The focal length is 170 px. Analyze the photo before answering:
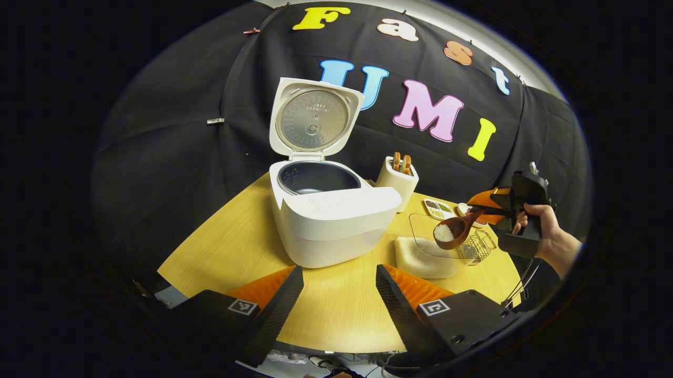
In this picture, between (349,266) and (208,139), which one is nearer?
(349,266)

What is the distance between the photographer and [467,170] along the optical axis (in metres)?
0.76

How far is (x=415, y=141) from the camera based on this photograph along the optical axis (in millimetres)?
733

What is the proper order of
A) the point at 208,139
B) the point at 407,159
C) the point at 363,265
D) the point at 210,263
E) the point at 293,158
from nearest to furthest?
the point at 210,263
the point at 363,265
the point at 293,158
the point at 407,159
the point at 208,139

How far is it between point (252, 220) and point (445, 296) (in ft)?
1.50

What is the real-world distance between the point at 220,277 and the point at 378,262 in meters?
0.36

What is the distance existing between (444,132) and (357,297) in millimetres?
876

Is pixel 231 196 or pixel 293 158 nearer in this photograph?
pixel 293 158

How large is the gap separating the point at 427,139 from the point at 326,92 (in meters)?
0.60

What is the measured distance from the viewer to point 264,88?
2.028 ft

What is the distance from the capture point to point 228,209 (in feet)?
1.39

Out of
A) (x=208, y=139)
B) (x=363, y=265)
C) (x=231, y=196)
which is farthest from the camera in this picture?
(x=231, y=196)

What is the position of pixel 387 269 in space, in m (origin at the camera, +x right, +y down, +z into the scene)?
(0.045, 0.078, 0.130)

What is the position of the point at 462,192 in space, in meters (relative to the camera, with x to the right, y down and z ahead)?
(0.771, 0.005, 0.825)

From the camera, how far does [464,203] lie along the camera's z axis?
2.411 feet

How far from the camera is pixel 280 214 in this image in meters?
0.27

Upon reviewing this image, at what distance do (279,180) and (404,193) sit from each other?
0.41 metres

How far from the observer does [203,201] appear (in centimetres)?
70.9

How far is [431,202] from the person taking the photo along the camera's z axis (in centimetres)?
70.3

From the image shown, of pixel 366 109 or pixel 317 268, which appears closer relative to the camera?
pixel 317 268

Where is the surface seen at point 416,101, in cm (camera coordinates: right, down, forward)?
(37.6, -49.7, 62.9)

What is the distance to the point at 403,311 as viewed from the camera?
71 mm

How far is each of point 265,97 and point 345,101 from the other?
1.692 feet
